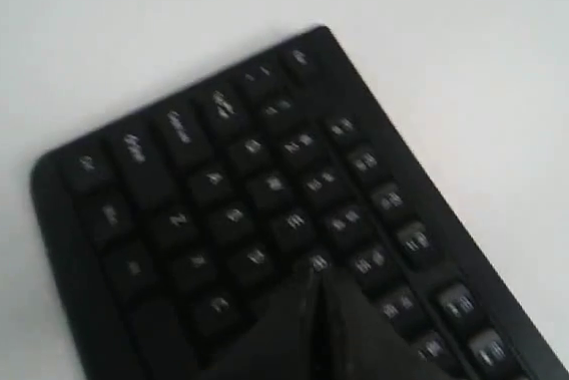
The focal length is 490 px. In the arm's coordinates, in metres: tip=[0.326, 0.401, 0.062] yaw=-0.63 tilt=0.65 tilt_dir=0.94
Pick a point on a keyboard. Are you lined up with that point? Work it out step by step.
Keyboard: pixel (269, 169)
Going straight down, the gripper lands at: (312, 332)
Offset right in the image: about -0.018 m
Offset up in the image: about 0.060 m
Image right, in the arm's axes = (cos(yaw), sin(yaw)) = (cos(-0.63), sin(-0.63)) = (0.808, -0.589)
Image up, in the arm's axes = (-sin(yaw), cos(yaw)) = (0.589, 0.808)
Move = offset right * image right + offset up * image up = -0.018 * (0.808, -0.589) + 0.060 * (0.589, 0.808) = (0.021, 0.059) m
New position = tip + move = (0.326, 0.401) + (0.021, 0.059) = (0.347, 0.460) m
Distance to move = sqrt(0.021^2 + 0.059^2) = 0.063 m
Lined up (within 0.02 m)? 0.063 >= 0.02, so no
